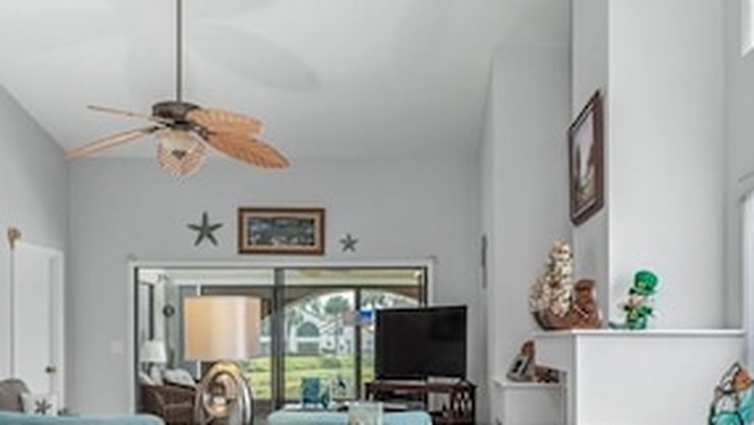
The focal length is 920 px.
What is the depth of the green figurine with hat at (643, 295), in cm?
399.6
